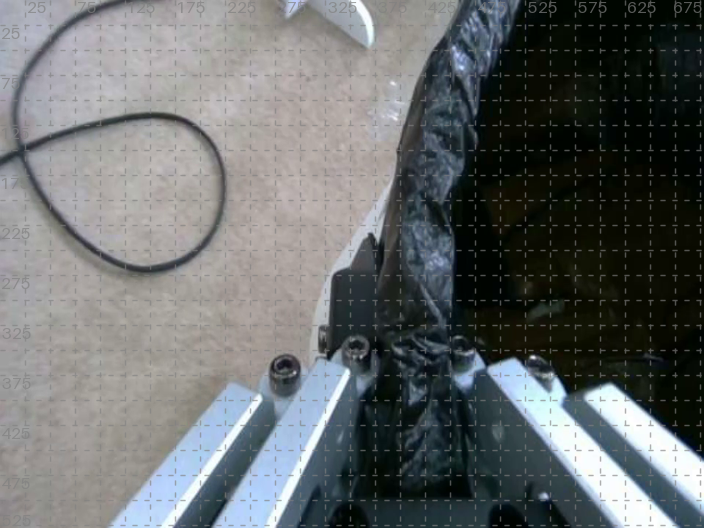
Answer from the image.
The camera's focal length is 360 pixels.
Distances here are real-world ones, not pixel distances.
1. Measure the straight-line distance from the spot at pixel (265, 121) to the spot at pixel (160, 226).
roughly 20.7 cm
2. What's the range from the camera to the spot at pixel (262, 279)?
roughly 46.8 cm
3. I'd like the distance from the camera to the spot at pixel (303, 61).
roughly 65.3 cm
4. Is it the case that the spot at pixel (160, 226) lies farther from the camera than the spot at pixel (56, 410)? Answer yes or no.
yes
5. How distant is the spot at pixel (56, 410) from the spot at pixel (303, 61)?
roughly 53.2 cm
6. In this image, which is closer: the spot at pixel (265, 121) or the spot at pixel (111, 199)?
the spot at pixel (111, 199)
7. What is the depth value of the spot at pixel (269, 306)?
roughly 45.7 cm
